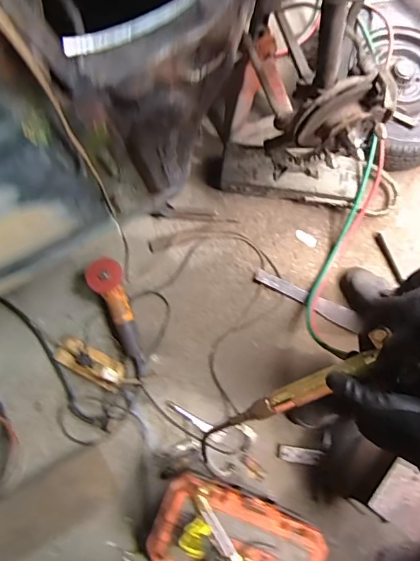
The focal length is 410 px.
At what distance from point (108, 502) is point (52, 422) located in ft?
0.926

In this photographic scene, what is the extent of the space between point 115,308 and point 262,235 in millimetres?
502

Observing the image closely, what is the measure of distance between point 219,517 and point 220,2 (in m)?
0.965

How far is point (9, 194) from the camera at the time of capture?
0.408 metres

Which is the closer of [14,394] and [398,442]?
[398,442]

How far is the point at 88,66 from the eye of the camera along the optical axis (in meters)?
0.402

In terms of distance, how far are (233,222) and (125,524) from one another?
2.978ft

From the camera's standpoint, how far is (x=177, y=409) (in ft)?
3.864

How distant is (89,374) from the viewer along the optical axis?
3.860 feet

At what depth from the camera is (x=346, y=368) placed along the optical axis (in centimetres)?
47.3

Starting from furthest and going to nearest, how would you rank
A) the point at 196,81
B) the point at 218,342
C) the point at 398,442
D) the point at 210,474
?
the point at 218,342, the point at 210,474, the point at 196,81, the point at 398,442

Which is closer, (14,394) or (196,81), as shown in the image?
(196,81)

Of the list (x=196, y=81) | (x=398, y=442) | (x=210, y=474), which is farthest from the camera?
(x=210, y=474)

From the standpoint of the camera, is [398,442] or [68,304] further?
[68,304]

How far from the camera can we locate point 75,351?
3.837 ft

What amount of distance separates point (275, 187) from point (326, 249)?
256 mm

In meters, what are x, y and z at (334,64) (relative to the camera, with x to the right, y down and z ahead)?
(0.254, -0.440, 0.840)

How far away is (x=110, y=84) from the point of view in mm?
437

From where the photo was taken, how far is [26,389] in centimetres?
114.0

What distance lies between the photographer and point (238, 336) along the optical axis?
48.66 inches

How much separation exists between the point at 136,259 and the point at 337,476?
848 mm

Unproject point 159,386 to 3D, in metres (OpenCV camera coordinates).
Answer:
(-0.146, 0.305, 1.191)

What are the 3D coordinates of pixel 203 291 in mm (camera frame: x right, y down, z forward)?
(-19, 35, 1266)
